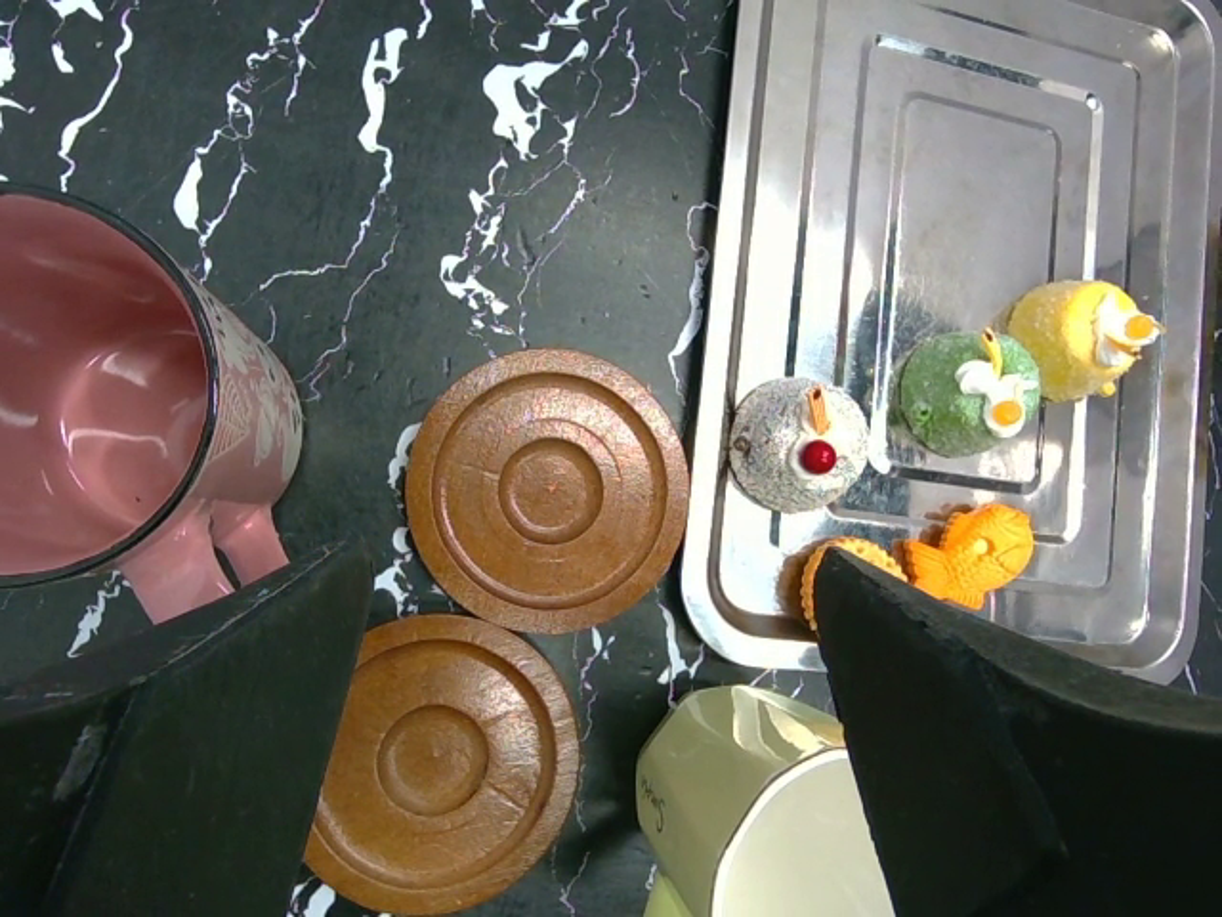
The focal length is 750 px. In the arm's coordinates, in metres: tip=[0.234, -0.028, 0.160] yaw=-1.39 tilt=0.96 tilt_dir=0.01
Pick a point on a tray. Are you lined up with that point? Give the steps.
Tray: at (955, 117)
Where the gripper would land if it went straight down: (509, 536)
Offset right in the picture ≈ 0.205 m
Offset up in the picture ≈ 0.193 m
Picture right, in the arm's axes = (cos(yaw), sin(yaw)) = (cos(-1.39), sin(-1.39)) = (0.180, -0.984)
Picture up, in the arm's axes = (-sin(yaw), cos(yaw)) = (0.984, 0.180)
Move = offset right × picture right + offset up × picture up = 0.205 × (0.180, -0.984) + 0.193 × (0.984, 0.180) = (0.227, -0.167) m
New position = tip + move = (0.234, -0.028) + (0.227, -0.167) = (0.461, -0.195) m
Length of the move = √(0.227² + (-0.167)²) = 0.282 m
Lined up (within 0.02 m)? 0.282 ≥ 0.02, so no
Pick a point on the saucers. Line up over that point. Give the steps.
Saucers: at (547, 490)
Where the gripper would land if it went straight down: (509, 536)
Offset right in the picture ≈ 0.014 m
Offset up in the picture ≈ 0.018 m
Picture right, in the arm's axes = (cos(yaw), sin(yaw)) = (cos(-1.39), sin(-1.39)) = (0.180, -0.984)
Picture up, in the arm's axes = (-sin(yaw), cos(yaw)) = (0.984, 0.180)
Move = offset right × picture right + offset up × picture up = 0.014 × (0.180, -0.984) + 0.018 × (0.984, 0.180) = (0.020, -0.011) m
New position = tip + move = (0.234, -0.028) + (0.020, -0.011) = (0.254, -0.039) m
Length of the move = √(0.020² + (-0.011)²) = 0.023 m
Already lined up (within 0.02 m)? 0.023 ≥ 0.02, so no
